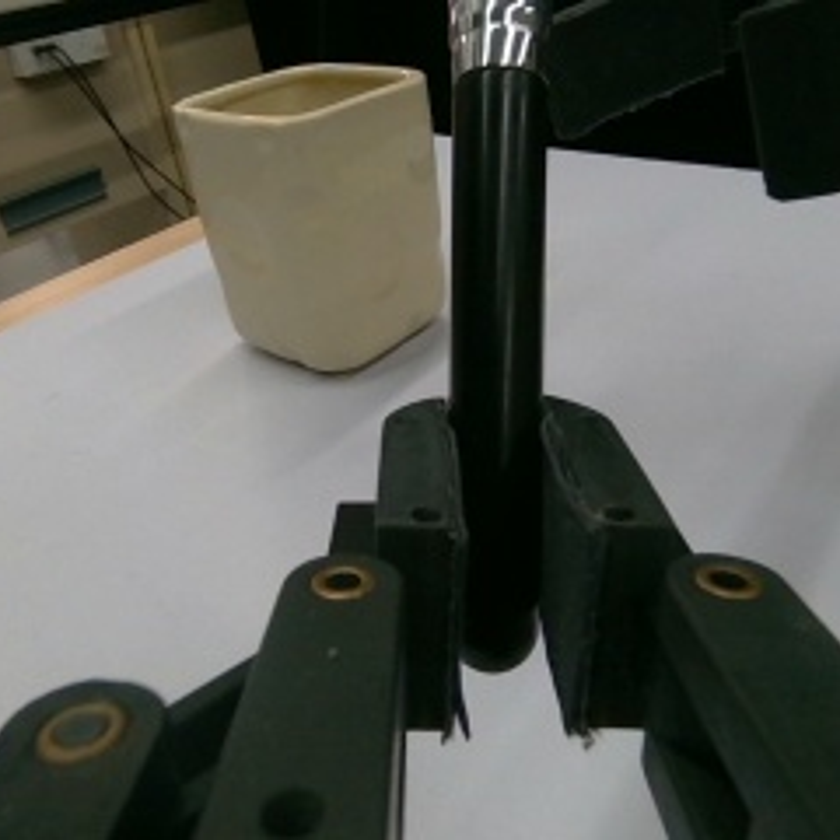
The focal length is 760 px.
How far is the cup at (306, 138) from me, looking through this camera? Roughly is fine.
I'd say 26 cm.
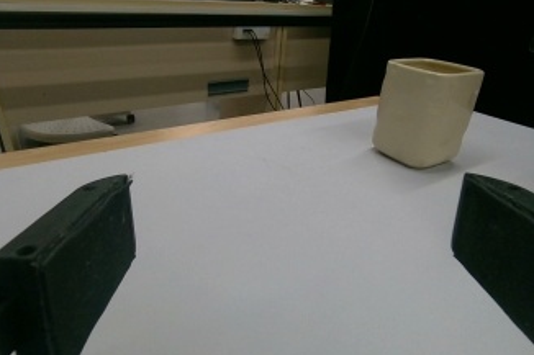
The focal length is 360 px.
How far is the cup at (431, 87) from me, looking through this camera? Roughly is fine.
I'd say 36 cm.
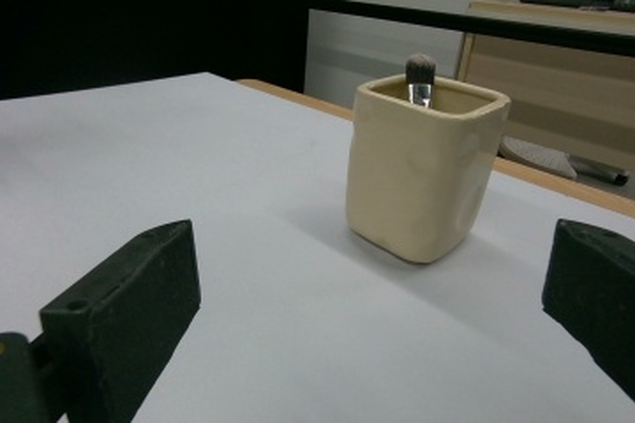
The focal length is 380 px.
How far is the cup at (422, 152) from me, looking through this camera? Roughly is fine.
I'd say 22 cm.
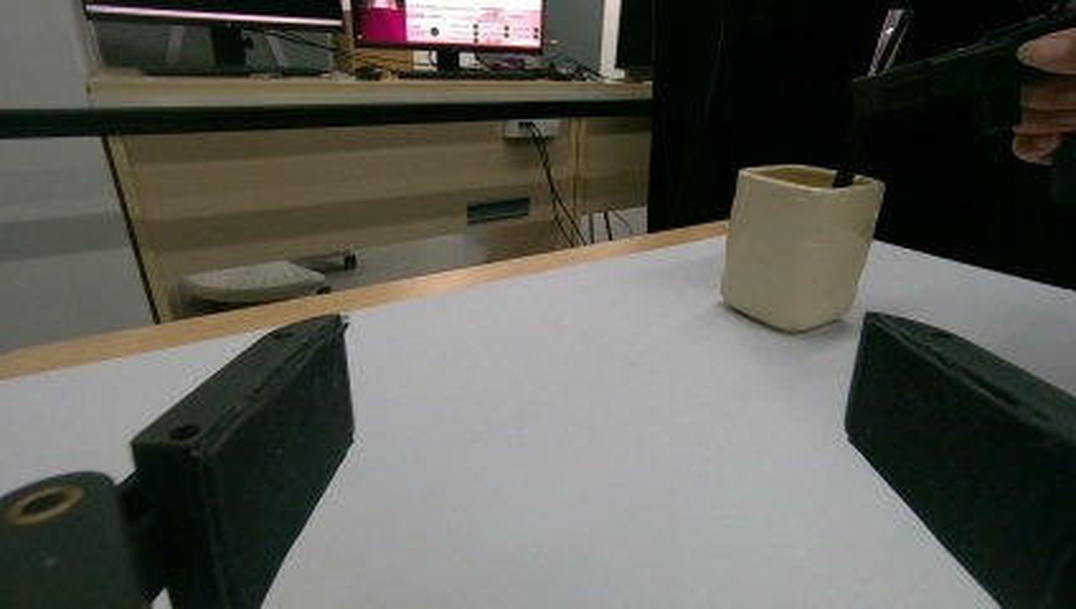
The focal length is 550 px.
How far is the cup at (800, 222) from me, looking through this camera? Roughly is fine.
I'd say 37 cm.
